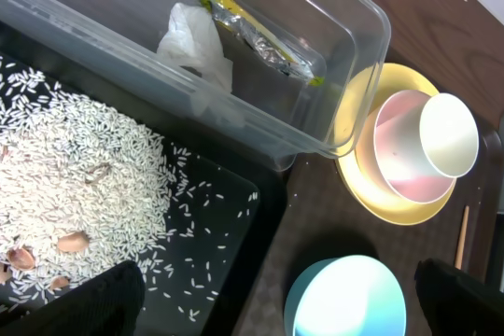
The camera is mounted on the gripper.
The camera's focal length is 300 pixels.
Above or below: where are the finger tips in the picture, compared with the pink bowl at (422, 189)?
below

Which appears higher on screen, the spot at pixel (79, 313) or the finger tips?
the finger tips

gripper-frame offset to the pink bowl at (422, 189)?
right 15.0 centimetres; down 8.4 centimetres; forward 20.0 centimetres

